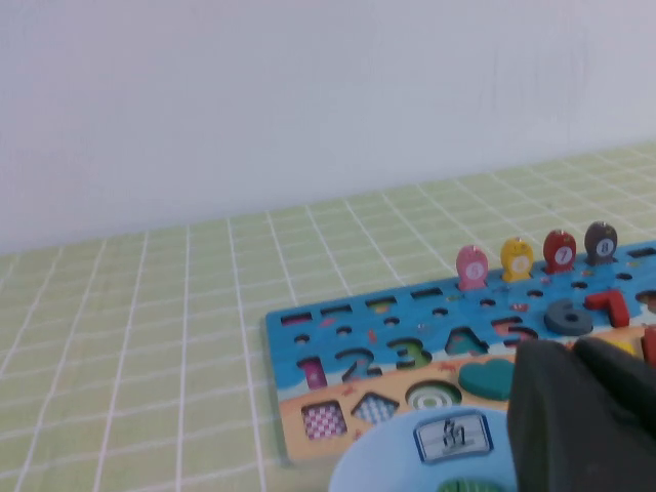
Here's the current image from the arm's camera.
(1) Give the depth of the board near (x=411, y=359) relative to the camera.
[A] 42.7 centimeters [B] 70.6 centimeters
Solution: A
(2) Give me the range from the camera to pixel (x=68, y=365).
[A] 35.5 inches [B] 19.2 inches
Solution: B
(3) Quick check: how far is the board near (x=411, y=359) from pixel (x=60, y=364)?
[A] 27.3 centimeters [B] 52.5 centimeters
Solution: A
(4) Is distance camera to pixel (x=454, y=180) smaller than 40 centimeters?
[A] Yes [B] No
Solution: B
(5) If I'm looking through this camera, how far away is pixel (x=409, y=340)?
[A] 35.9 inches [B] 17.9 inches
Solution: B
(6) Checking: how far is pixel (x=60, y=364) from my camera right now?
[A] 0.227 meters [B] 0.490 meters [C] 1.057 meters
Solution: B
